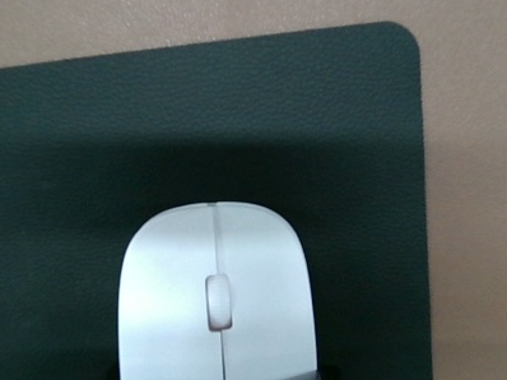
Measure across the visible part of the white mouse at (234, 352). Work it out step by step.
Physical size ≈ 5.7 cm
Edge pixels: (119, 352), (315, 352)
Apparent size = 315 - 119 = 196 px
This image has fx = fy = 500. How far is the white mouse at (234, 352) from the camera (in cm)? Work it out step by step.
Distance from the camera = focal length × physical size / apparent size = 500 × 5.7 / 196 = 14.5 cm
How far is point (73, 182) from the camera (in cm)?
15.6
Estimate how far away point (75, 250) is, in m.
0.16
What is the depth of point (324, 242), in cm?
16.4
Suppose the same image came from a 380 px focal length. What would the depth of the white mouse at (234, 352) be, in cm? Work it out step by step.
Distance from the camera = focal length × physical size / apparent size = 380 × 5.7 / 196 = 11.1 cm
